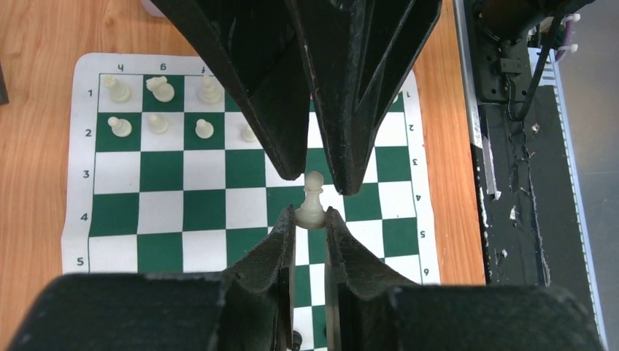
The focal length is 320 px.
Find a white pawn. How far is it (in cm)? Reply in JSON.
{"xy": [310, 215], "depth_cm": 13.6}
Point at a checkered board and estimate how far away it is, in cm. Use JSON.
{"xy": [179, 197], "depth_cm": 28.2}
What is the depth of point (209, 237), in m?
0.281
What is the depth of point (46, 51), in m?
0.284
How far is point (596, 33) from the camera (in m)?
0.407
